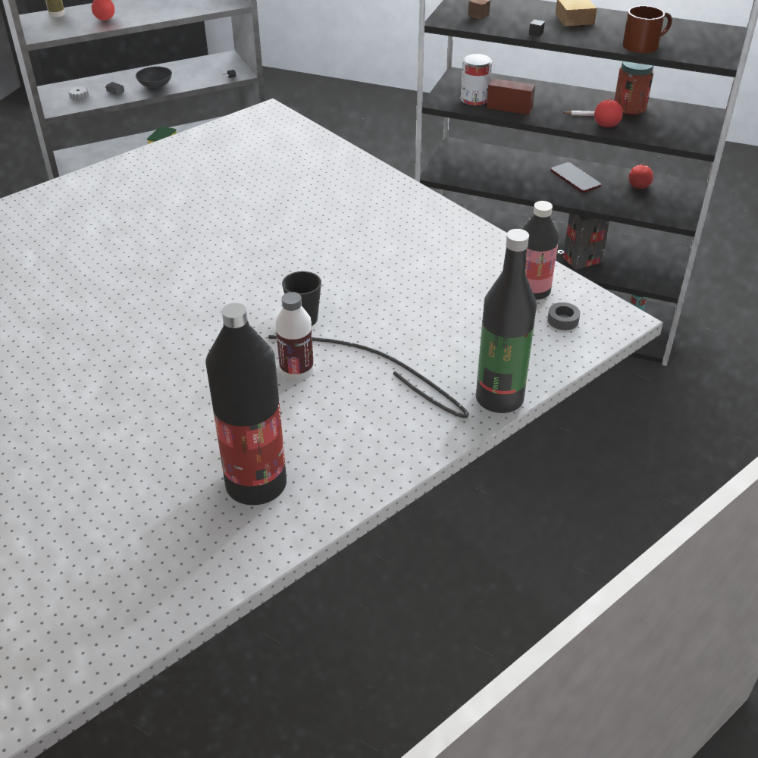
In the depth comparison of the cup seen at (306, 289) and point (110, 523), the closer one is point (110, 523).
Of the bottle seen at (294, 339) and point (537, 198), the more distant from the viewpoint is point (537, 198).
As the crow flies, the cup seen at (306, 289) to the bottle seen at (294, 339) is 0.19 m.
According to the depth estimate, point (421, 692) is 1.97 m from the camera.
